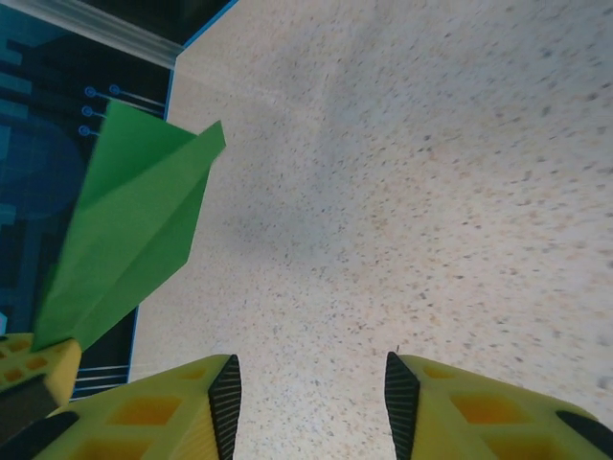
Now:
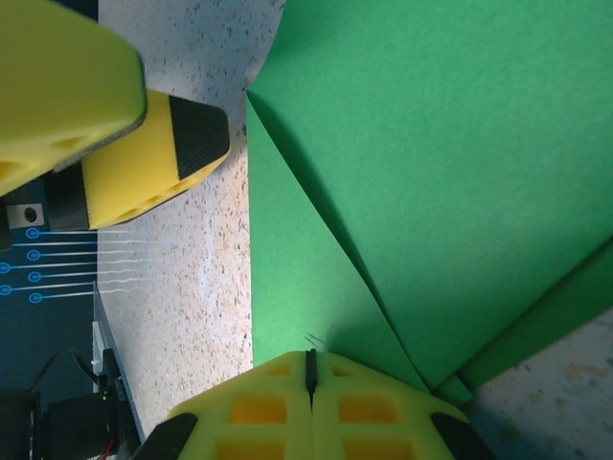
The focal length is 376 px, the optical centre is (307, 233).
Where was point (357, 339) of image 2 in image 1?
out of view
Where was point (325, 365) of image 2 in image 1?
on the gripper
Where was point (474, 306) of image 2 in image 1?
out of view
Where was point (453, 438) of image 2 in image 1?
on the gripper
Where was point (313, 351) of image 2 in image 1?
on the gripper
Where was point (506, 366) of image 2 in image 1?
out of view
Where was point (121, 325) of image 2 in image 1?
out of view
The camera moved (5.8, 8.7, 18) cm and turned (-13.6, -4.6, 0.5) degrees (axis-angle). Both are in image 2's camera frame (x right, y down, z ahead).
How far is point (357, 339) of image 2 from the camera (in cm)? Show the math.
In image 1: out of view, so can't triangulate
Depth ≈ 8.6 cm
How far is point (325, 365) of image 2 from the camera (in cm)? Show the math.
In image 1: it moves with the camera, so can't triangulate
Depth ≈ 8.2 cm
